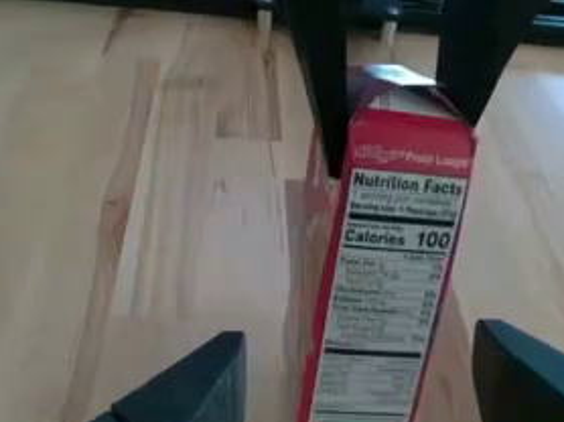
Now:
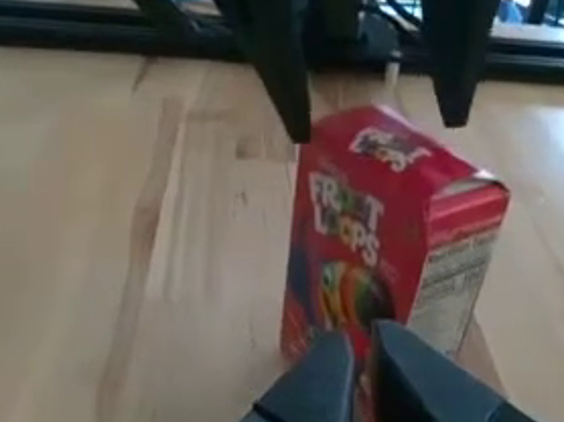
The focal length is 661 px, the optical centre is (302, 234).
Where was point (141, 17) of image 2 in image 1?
out of view
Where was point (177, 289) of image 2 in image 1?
[146, 299]
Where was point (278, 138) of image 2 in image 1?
[262, 111]
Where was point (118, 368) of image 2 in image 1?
[80, 398]
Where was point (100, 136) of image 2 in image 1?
[67, 109]
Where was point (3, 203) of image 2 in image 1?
out of view
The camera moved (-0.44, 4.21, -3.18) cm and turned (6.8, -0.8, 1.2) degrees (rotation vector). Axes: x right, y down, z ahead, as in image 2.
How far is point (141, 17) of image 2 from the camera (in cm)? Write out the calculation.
Match in image 1: out of view, so can't triangulate
Depth ≈ 63.1 cm
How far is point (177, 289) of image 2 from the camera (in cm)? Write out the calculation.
Match in image 1: (146, 299)
Lens distortion: small
Without the rotation = (146, 299) rotated by (-6.8, 0.8, -1.2) degrees = (155, 382)
Parallax in y = 382 - 289 = 93 px
Pixels from centre = 382 - 234 = 148 px
Depth = (focal length × move down - pixels from centre × move ahead) / parallax = (661 × 4.21 - 148 × (-3.18)) / 93 = (2782.81 - (-470.64)) / 93 = 3253.45 / 93 = 35.0 cm
